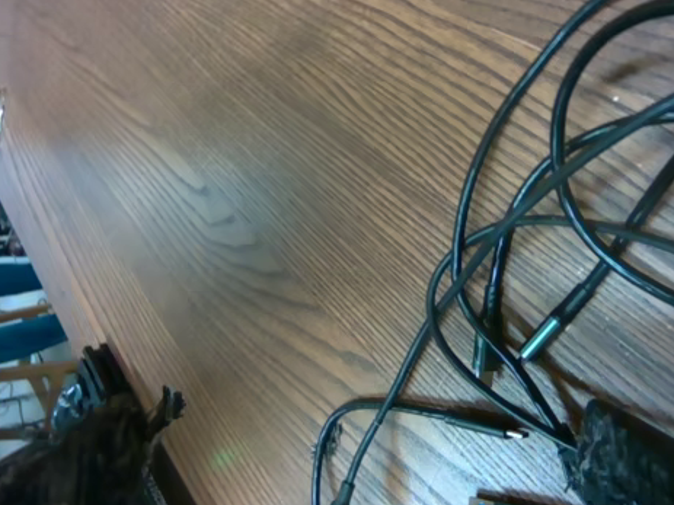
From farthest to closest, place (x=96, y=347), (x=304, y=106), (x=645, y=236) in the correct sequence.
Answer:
(x=96, y=347) → (x=304, y=106) → (x=645, y=236)

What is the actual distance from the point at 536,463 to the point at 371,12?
0.225 meters

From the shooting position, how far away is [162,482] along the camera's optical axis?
1.263 ft

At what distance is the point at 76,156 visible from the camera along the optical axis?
496mm

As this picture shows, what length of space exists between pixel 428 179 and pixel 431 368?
8.9 cm

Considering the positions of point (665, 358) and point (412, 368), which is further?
point (412, 368)

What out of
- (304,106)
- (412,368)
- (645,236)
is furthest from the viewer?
(304,106)

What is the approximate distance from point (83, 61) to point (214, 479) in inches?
16.12

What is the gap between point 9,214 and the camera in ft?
2.125

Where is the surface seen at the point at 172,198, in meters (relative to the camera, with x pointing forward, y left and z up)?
(0.372, 0.126, 0.042)

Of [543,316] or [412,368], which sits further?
[412,368]

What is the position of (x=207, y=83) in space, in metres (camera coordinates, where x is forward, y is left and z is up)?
(0.337, 0.090, 0.119)

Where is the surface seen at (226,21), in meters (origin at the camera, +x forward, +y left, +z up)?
(0.322, 0.074, 0.156)

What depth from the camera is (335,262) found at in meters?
0.260

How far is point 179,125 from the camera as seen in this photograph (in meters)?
0.363

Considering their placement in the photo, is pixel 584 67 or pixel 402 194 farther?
pixel 402 194

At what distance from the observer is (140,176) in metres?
0.405

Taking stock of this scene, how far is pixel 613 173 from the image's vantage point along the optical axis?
0.167 metres

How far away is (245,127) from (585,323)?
23.3 centimetres

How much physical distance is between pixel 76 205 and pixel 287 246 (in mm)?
321

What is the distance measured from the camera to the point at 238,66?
1.030 feet

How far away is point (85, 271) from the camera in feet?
1.594

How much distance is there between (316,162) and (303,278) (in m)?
0.067
